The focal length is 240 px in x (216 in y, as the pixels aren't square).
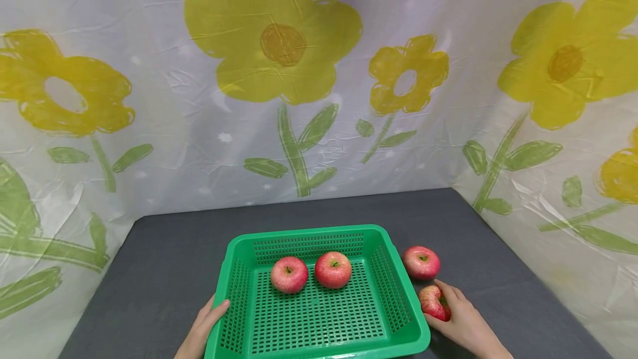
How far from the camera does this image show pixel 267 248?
547mm

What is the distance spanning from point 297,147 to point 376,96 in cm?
22.0

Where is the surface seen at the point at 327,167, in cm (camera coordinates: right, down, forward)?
(0.8, -3.8, 65.8)

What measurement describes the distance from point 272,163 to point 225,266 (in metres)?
0.276

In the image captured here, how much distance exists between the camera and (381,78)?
0.498m

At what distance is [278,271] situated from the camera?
49.3 centimetres

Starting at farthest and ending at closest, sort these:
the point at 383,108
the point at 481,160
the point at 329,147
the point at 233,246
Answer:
the point at 481,160 → the point at 329,147 → the point at 383,108 → the point at 233,246

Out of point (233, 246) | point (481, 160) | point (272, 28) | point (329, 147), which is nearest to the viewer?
point (272, 28)

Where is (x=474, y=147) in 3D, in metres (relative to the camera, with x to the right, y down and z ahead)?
(0.438, -0.104, 0.697)

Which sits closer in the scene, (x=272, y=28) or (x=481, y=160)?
(x=272, y=28)

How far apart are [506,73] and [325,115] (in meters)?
0.435

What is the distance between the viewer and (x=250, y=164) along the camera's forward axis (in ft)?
1.916

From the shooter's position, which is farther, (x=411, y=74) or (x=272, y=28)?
(x=411, y=74)

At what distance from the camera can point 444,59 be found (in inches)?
19.55

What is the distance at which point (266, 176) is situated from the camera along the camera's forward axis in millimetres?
635

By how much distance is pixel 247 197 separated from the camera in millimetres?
706

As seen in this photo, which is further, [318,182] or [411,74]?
[318,182]

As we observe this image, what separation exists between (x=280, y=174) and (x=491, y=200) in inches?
23.21

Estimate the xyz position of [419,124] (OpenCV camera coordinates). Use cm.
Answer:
(24.2, -15.6, 60.9)

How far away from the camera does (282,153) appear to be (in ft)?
1.900

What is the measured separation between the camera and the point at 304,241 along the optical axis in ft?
1.832

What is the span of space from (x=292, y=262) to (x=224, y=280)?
0.441 ft

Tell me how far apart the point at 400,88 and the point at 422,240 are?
0.441m
